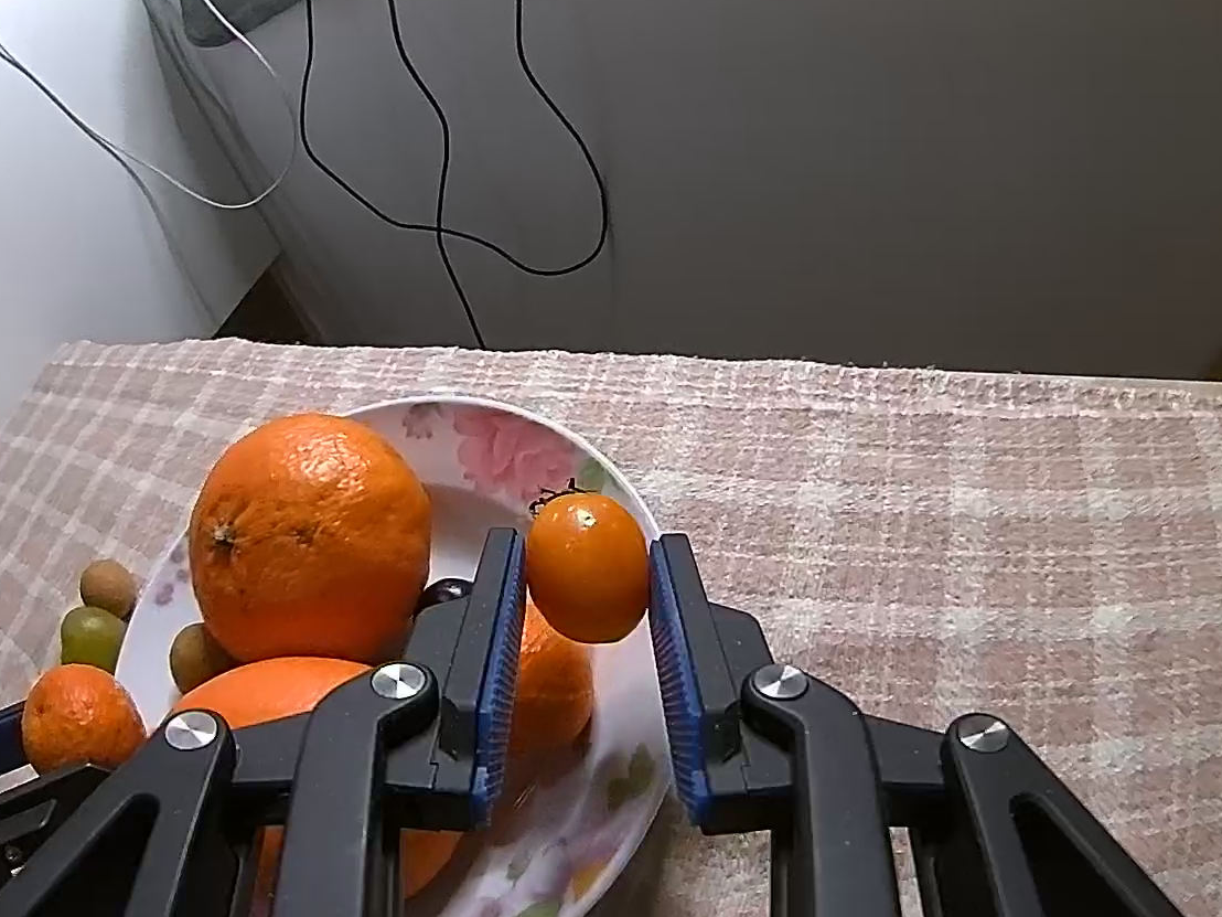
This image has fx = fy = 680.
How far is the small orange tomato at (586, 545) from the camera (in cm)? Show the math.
True size ≈ 2.8 cm
Edge pixels: (586, 493), (586, 642)
Size in the image = 642 - 493 = 149 px
Distance = focal length · true size / size in the image = 680 · 2.8 / 149 = 12.8 cm
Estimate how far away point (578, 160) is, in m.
0.51
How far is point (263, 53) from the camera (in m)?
0.50
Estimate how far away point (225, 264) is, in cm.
63.3
